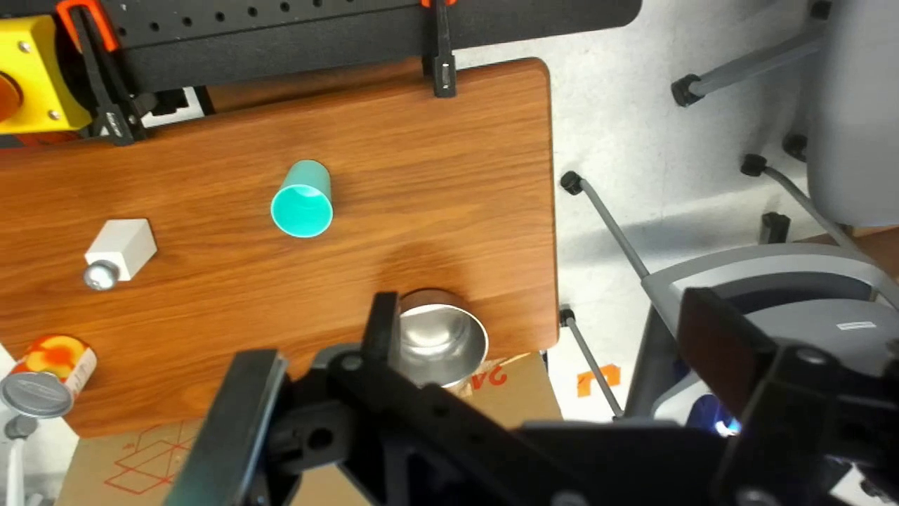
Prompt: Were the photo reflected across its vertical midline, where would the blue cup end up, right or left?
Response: right

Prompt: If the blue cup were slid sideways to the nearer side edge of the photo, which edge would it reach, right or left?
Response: left

